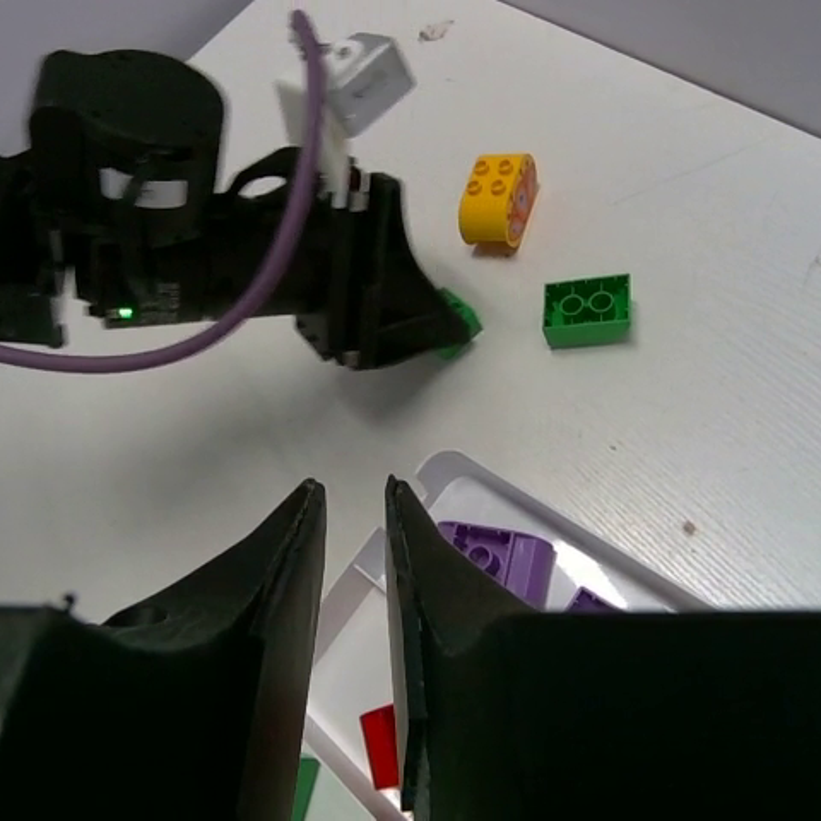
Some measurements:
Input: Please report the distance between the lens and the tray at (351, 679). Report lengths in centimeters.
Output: 35.4 centimeters.
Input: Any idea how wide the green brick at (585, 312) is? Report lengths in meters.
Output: 0.048 meters.
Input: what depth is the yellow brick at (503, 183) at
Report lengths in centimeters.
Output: 41.0 centimeters.
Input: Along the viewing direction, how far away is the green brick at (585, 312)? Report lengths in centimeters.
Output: 38.1 centimeters.
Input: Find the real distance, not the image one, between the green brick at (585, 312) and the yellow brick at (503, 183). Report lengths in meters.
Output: 0.098 meters.
